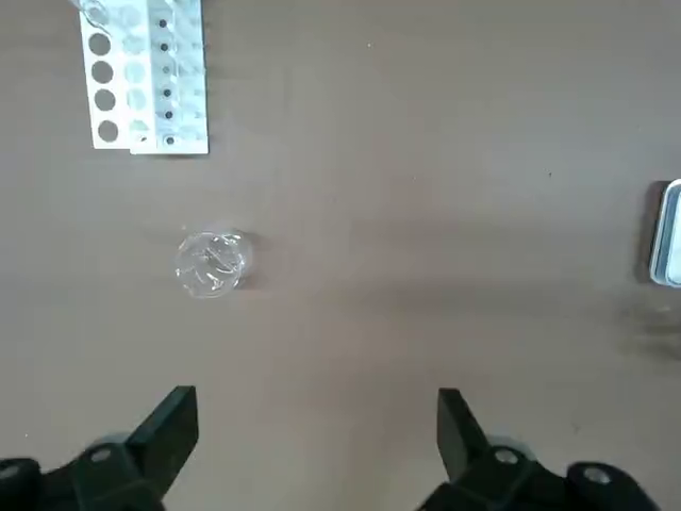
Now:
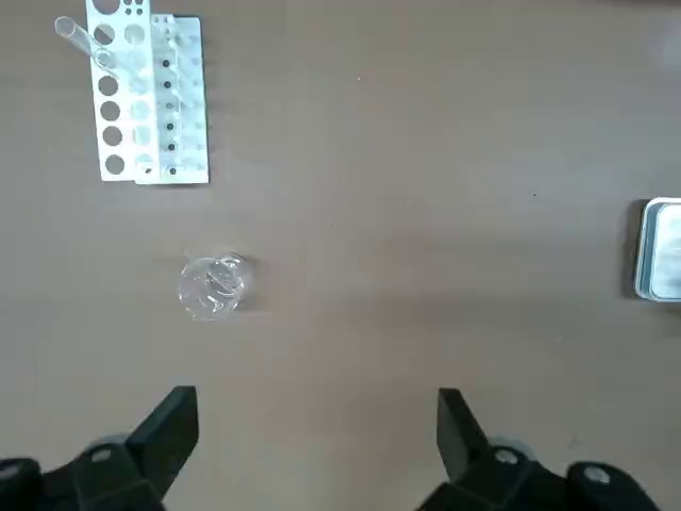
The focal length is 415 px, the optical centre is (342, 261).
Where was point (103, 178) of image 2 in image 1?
[95, 145]
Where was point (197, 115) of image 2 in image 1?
[196, 81]
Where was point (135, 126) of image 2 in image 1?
[129, 89]
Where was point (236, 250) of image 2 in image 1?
[237, 226]
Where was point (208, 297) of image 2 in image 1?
[206, 274]
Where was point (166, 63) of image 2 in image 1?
[163, 23]
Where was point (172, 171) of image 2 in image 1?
[170, 141]
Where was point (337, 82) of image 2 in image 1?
[346, 48]
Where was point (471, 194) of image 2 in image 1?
[484, 172]
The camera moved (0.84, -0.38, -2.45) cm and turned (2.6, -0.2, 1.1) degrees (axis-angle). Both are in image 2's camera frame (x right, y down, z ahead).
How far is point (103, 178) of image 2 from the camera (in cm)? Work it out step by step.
Match in image 1: (95, 145)
Lens distortion: small
Without the rotation = (95, 145) rotated by (-2.6, 0.2, -1.1) degrees = (98, 170)
Parallax in y = 170 − 178 = -8 px, too small to triangulate
Depth ≈ 48.5 cm
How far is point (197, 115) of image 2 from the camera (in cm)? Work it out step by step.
Match in image 1: (196, 81)
Lens distortion: small
Without the rotation = (196, 81) rotated by (-2.6, 0.2, -1.1) degrees = (197, 106)
Parallax in y = 106 − 115 = -9 px, too small to triangulate
Depth ≈ 56.5 cm
